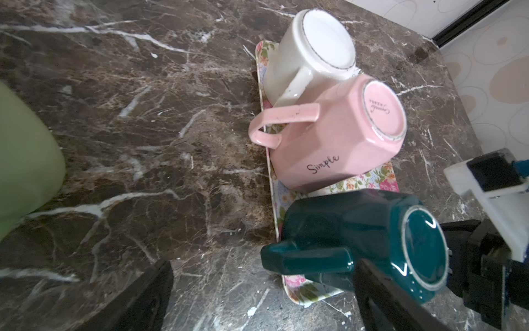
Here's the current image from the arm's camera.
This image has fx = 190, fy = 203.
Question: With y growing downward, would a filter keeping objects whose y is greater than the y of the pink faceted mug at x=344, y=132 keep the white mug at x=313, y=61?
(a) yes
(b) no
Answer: b

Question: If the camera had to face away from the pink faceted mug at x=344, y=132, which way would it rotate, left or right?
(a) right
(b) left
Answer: b

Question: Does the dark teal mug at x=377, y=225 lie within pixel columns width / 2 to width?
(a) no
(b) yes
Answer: b

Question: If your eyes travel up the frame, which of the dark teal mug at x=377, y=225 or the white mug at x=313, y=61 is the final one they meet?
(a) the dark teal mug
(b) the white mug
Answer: b

